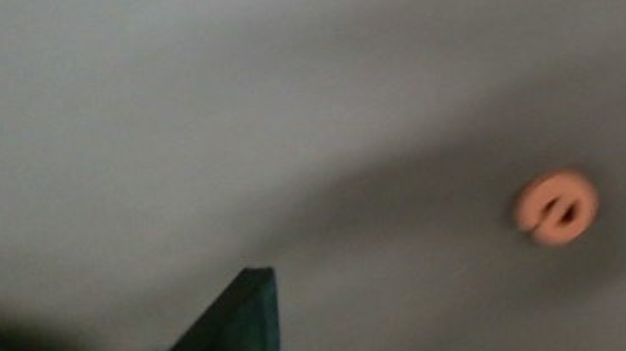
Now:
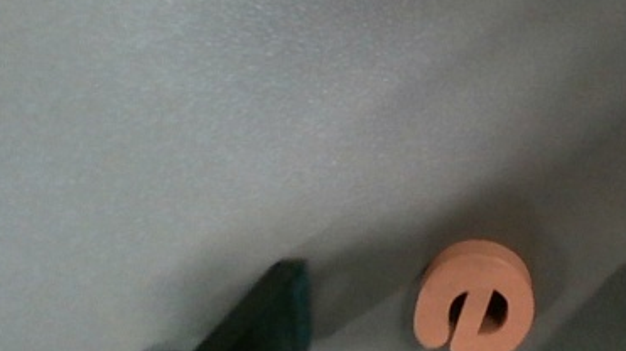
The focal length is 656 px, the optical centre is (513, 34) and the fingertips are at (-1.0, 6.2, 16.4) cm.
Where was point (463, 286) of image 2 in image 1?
[558, 195]
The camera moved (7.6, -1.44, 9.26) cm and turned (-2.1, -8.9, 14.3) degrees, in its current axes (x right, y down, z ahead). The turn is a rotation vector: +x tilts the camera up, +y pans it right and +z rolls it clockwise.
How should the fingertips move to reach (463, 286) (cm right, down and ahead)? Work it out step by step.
In image 1: (558, 195)
Lens distortion: small
Corrected for the turn = (558, 195) rotated by (2.1, 8.9, -14.3) degrees = (697, 145)
Shift in x = 697 - 463 = 234 px
Pixels from centre = 697 - 513 = 184 px
Depth = (focal length × move right - pixels from centre × move ahead) / shift = (656 × 7.6 - 184 × 9.26) / 234 = (4985.6 - 1703.84) / 234 = 3281.76 / 234 = 14.0 cm
Right of the camera = (x - centre x) × depth / focal length = (463 - 513) × 14.0 / 656 = -1.1 cm
Down from the camera = (y - centre y) × depth / focal length = (286 - 34) × 14.0 / 656 = 5.4 cm
Offset = (right, down, depth) - fingertips = (-1.1, 5.4, 14.0) - (-1.0, 6.2, 16.4) = (-0.1, -0.8, -2.4) cm
Between the fingers? yes
